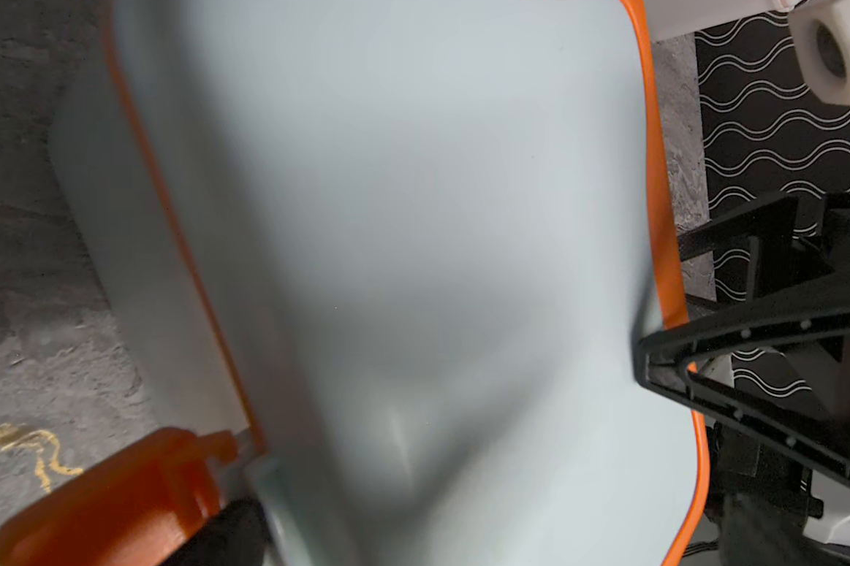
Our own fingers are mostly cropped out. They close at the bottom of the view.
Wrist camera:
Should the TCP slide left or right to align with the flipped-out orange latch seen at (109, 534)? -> Left
